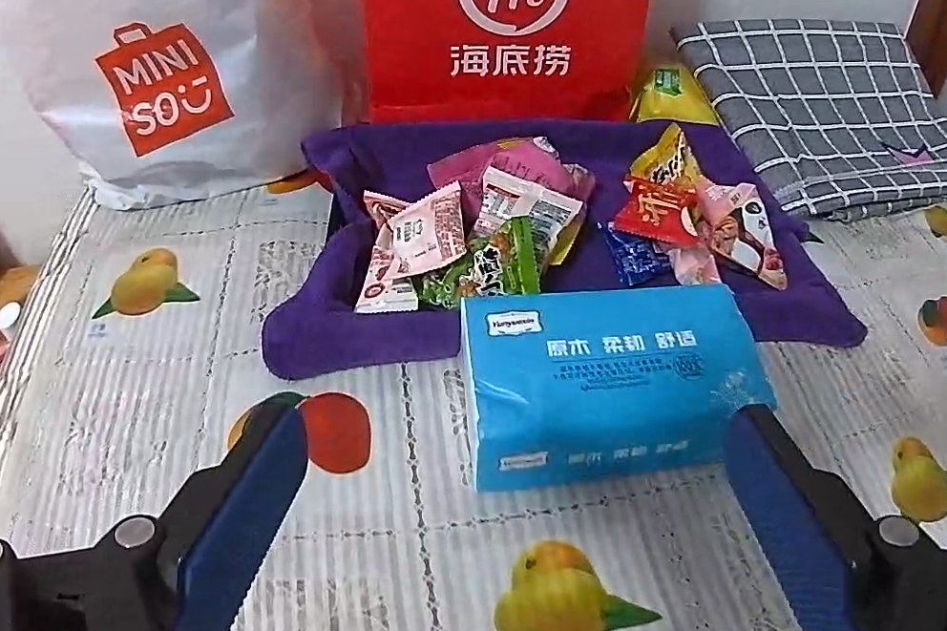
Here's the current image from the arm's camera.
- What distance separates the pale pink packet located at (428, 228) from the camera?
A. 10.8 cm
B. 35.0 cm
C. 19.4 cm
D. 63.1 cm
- B.
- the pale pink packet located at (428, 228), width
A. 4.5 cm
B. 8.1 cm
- A.
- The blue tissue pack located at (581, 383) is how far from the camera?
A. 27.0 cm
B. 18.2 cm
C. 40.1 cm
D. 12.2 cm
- A.
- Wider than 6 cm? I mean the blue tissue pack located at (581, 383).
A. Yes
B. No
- A.
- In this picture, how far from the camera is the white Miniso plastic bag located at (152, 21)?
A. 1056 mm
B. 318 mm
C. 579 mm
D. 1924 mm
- B.
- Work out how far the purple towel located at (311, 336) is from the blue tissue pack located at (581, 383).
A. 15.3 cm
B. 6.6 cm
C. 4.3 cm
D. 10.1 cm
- A.
